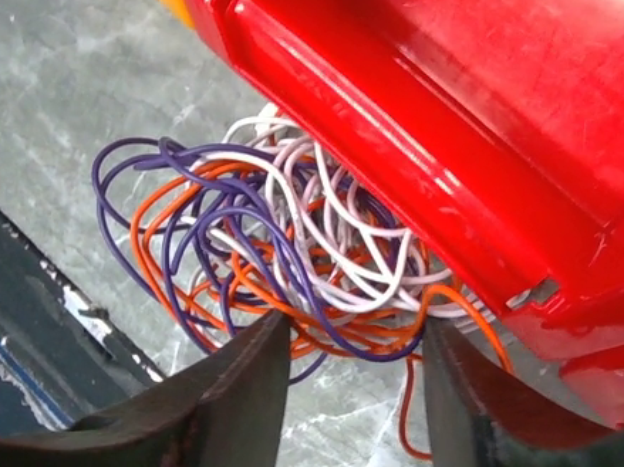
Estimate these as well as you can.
aim check on the red bin at pixel (508, 101), tolerance 4 centimetres
Answer yes or no.

no

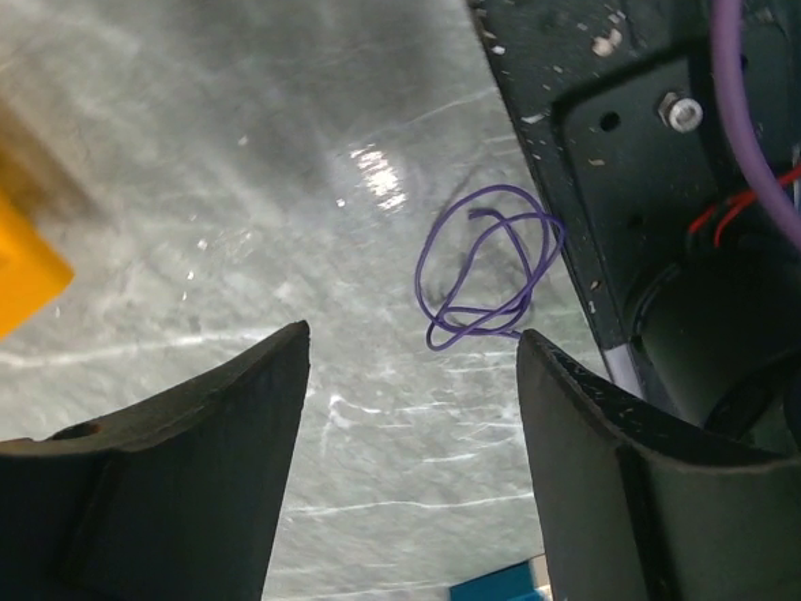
aim check on the black base rail at pixel (613, 111), tolerance 5 centimetres
Answer yes or no.

no

